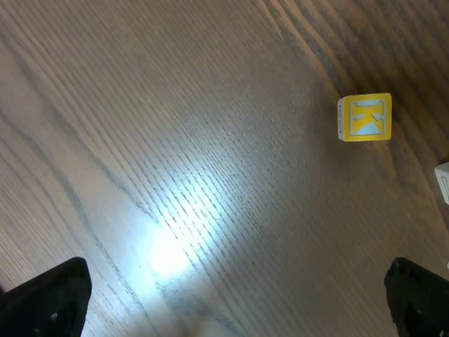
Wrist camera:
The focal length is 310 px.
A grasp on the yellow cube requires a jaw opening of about 3.2 centimetres.
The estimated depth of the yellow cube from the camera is 19.8 centimetres.
